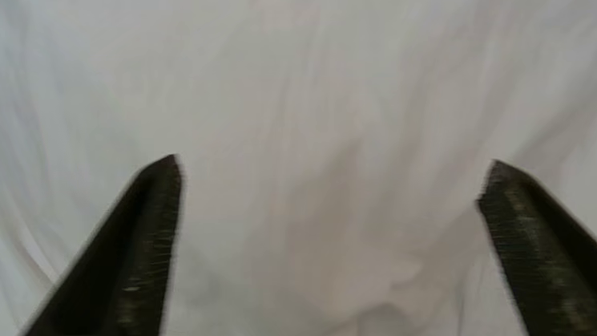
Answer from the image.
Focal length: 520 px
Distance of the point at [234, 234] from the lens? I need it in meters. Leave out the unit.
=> 0.282
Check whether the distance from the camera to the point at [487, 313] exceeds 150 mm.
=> Yes
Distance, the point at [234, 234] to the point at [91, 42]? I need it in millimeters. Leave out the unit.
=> 121
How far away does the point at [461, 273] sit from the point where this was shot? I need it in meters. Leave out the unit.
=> 0.305
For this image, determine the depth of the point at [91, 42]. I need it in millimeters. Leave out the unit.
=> 261
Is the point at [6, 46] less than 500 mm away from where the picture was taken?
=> Yes
